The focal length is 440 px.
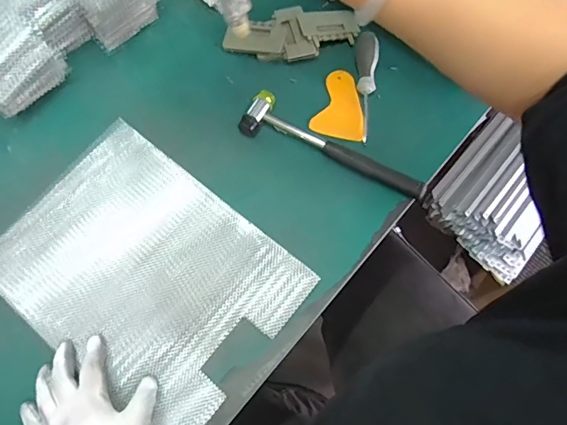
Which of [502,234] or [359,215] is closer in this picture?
[359,215]

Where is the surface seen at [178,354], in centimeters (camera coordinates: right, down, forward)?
(-11.5, 15.7, 48.6)

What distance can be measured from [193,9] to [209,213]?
12.57 inches

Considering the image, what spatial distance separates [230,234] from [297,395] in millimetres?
544

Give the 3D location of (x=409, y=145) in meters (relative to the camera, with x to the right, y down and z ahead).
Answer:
(0.165, -0.088, 0.584)

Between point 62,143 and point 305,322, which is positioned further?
point 62,143

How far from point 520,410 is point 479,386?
2.7 centimetres

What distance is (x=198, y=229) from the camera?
1.744 feet

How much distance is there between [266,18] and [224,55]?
79 millimetres

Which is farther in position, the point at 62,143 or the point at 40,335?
the point at 62,143

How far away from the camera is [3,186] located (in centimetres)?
55.2

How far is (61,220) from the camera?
53.2 centimetres

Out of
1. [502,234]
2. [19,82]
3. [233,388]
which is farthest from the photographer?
[502,234]

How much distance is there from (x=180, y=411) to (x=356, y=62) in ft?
1.57

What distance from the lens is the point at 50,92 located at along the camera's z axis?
603 mm

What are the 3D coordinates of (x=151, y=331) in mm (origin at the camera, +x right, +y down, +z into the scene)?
(-148, 134, 495)

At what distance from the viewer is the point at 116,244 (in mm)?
532

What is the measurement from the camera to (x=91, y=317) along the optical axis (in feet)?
1.64

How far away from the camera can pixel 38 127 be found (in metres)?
0.59

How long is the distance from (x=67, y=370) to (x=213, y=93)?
1.238ft

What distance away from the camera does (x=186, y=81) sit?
1.987ft

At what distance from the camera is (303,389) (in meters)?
0.95

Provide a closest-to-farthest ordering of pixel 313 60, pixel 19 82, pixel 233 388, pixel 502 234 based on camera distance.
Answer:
pixel 233 388 → pixel 19 82 → pixel 313 60 → pixel 502 234
